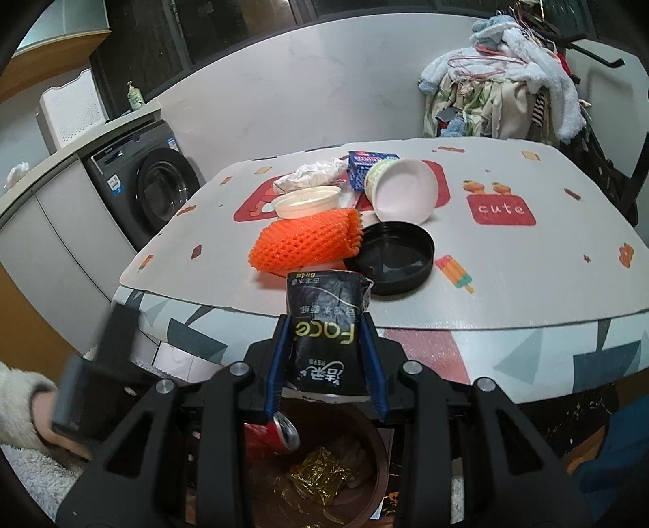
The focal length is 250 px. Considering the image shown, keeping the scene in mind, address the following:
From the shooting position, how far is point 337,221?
0.24 meters

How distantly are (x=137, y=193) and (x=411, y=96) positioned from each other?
1.39 metres

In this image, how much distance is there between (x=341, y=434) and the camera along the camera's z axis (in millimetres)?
435

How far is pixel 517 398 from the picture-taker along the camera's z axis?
5.03 inches

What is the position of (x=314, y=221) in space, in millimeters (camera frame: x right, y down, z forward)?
(-10, -40, 255)

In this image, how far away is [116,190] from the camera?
2.477 ft

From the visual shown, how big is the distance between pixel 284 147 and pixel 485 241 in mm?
1229

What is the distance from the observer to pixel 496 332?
168 millimetres

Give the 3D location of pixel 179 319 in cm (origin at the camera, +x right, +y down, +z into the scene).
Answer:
(-19.6, 7.9, 28.9)

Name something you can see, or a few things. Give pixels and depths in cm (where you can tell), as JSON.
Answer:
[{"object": "black lid", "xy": [400, 255], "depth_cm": 26.2}, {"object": "black tissue pack", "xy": [324, 332], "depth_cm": 10.4}, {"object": "orange foam net", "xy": [304, 241]}]

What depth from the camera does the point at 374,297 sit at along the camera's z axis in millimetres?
233

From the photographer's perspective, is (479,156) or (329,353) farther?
(479,156)

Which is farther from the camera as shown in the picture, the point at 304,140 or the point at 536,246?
the point at 304,140

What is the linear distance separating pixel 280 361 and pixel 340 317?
34 millimetres

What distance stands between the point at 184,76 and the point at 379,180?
1514 millimetres

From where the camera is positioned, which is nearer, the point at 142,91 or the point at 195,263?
the point at 195,263

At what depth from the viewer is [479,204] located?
0.29 m

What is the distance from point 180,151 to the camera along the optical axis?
4.003ft
